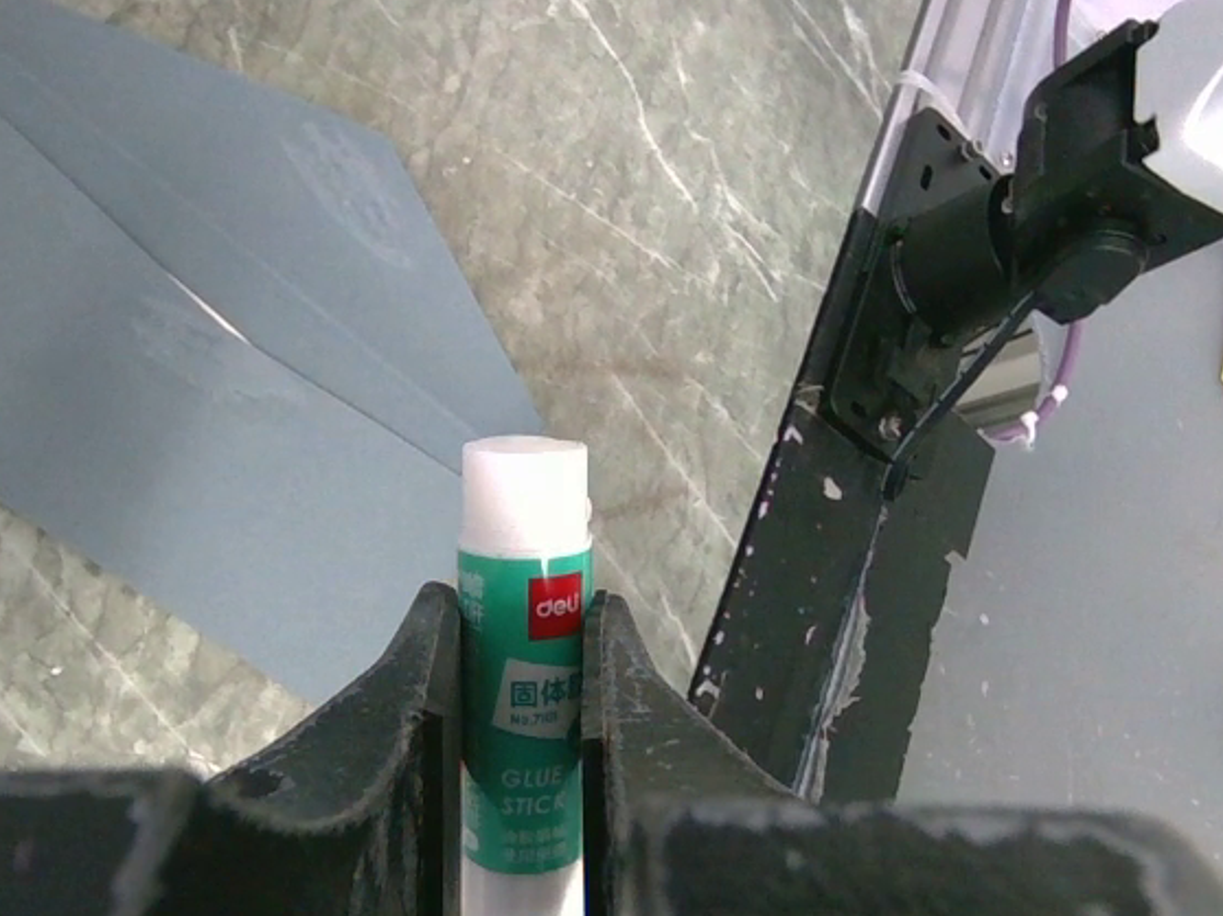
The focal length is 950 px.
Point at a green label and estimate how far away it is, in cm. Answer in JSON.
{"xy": [524, 599], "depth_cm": 12.8}
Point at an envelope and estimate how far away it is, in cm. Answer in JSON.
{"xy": [99, 266], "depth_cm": 29.2}
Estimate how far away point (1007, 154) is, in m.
0.545
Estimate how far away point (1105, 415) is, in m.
0.549
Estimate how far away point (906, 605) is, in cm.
44.0
